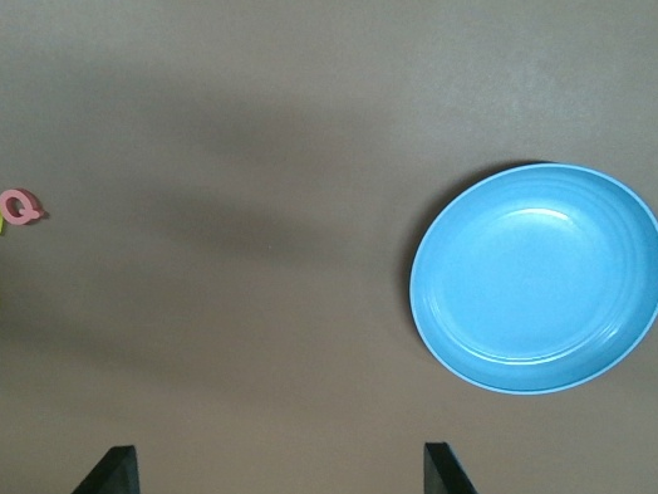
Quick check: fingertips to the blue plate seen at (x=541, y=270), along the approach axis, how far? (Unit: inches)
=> 9.6
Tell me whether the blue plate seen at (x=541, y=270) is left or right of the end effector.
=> right
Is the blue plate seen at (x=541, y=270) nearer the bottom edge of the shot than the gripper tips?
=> no
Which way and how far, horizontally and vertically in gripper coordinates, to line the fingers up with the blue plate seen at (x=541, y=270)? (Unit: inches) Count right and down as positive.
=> 8.0, -1.3
